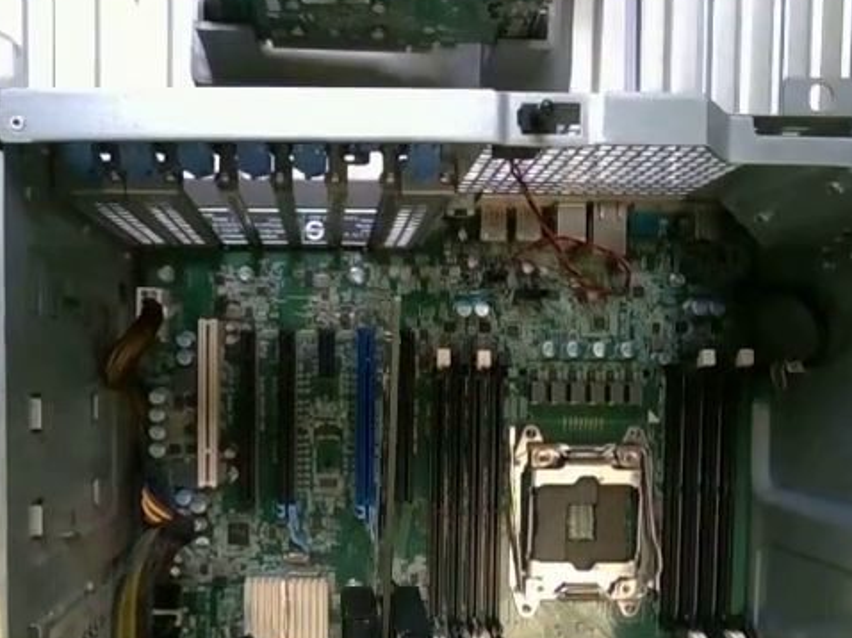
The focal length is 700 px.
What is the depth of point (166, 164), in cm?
25.4
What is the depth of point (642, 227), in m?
0.361
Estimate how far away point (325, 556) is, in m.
0.373
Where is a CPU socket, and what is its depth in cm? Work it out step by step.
Location: (581, 507)
Edge pixels: (584, 446), (584, 597)
Size in pixels = 597 − 446 = 151 px
Physical size ≈ 8.0 cm
Depth = focal length × physical size / size in pixels = 700 × 8.0 / 151 = 37.1 cm
